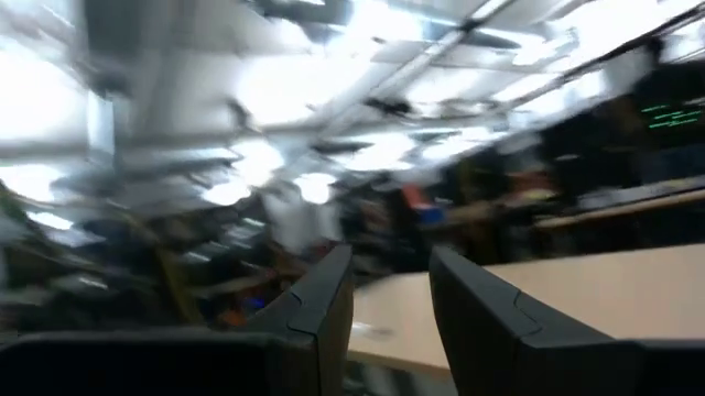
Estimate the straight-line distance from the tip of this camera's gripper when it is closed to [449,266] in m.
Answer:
0.02

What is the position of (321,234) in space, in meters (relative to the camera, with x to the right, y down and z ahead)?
(-0.462, 0.487, 4.932)

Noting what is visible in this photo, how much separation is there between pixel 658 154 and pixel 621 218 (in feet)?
2.29

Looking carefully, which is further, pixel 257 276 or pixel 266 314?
pixel 257 276

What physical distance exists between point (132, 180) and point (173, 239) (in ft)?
2.87

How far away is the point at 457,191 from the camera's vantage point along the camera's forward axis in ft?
11.71

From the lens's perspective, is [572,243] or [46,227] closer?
[572,243]

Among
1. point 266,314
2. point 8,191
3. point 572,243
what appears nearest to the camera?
point 266,314

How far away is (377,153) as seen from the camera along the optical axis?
4740 millimetres

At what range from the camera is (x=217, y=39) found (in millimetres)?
3087

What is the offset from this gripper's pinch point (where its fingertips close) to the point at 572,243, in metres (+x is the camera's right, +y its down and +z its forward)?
(1.618, 0.313, 2.554)

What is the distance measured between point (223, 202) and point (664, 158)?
4595mm

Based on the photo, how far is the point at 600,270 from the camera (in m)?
0.83

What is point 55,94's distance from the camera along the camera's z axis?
3043 millimetres

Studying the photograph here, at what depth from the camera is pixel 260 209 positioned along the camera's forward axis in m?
4.89

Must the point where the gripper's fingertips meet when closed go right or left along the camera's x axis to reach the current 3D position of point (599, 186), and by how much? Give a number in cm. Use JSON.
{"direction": "right", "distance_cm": 190.8}

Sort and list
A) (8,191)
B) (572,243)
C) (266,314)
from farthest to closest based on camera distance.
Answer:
(8,191), (572,243), (266,314)

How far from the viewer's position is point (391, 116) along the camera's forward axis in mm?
4752

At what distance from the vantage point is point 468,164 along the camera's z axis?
11.478 feet

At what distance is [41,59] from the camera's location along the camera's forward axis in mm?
2750

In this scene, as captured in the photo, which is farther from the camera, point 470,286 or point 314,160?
point 314,160

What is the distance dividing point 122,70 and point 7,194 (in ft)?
6.79

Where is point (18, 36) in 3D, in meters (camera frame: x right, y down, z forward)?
(-2.439, -1.180, 2.577)

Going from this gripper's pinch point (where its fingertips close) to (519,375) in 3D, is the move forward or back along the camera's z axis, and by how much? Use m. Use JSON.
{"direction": "back", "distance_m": 0.051}

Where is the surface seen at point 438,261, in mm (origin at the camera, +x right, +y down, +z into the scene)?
(23, 17, 96)

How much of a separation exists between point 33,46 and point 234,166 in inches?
91.90

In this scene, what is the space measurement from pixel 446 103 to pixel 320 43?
199.7 cm
